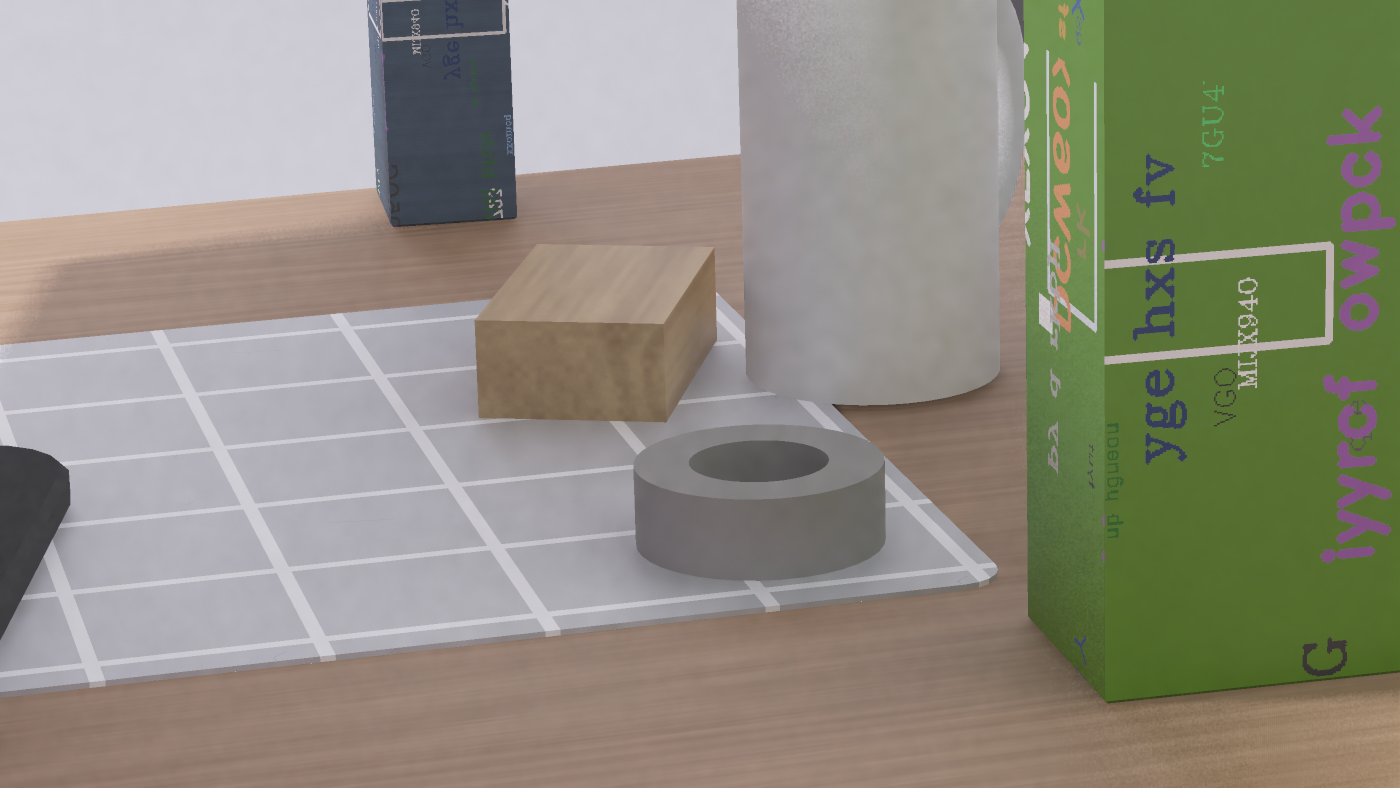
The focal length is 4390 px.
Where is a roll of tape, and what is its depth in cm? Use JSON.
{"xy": [759, 502], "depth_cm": 97.2}
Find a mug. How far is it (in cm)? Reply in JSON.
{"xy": [876, 193], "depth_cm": 109.0}
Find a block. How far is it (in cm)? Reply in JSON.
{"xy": [596, 333], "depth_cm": 109.3}
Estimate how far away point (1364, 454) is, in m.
0.897
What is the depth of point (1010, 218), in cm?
129.0
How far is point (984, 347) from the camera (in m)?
1.117
